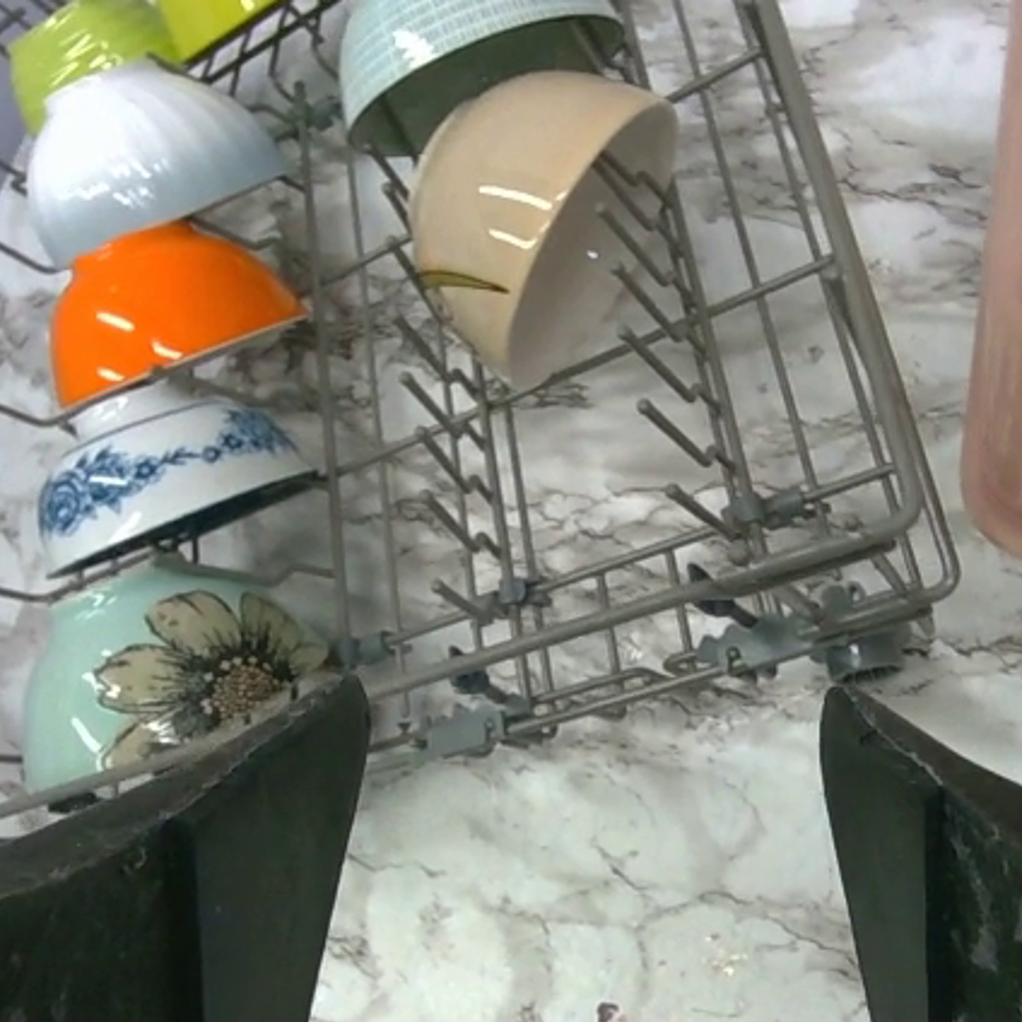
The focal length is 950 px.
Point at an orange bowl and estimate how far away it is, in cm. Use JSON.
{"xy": [169, 295], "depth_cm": 39.3}
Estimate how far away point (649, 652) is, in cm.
39.2
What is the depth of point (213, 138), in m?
0.415
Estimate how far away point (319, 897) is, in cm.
12.9
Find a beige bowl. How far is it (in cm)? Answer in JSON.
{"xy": [517, 251], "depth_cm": 30.2}
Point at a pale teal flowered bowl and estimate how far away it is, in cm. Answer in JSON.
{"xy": [165, 652], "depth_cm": 33.2}
